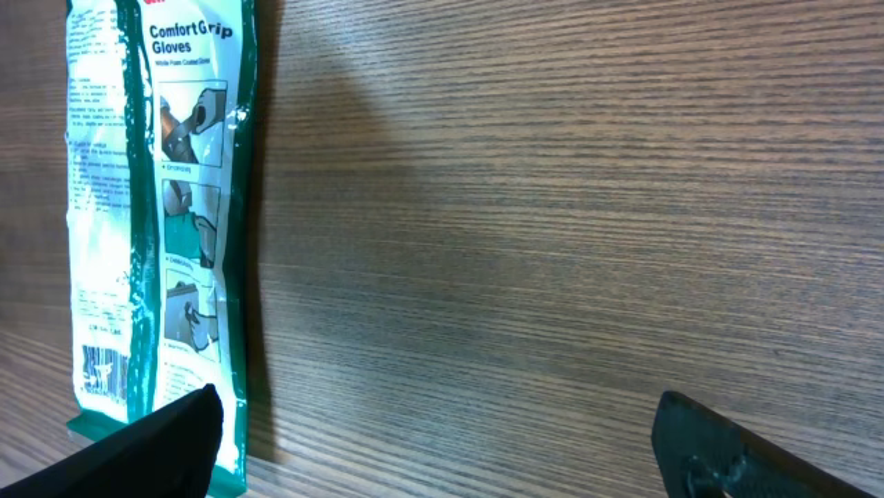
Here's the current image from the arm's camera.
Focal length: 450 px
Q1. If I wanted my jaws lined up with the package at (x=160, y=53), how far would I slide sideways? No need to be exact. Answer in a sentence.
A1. Measured left/right from the fingertips, the package at (x=160, y=53) sits 134 mm to the left.

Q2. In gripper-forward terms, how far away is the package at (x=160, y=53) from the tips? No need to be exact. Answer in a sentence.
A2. Along the gripper's pointing direction, the package at (x=160, y=53) lies ahead of the fingertips by 160 mm.

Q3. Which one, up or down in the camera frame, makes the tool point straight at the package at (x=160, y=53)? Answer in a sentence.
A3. Judging by the wrist camera, the tool tip reaches alignment with the package at (x=160, y=53) by moving up.

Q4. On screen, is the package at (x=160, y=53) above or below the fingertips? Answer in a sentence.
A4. The package at (x=160, y=53) appears above the fingertips in the image.

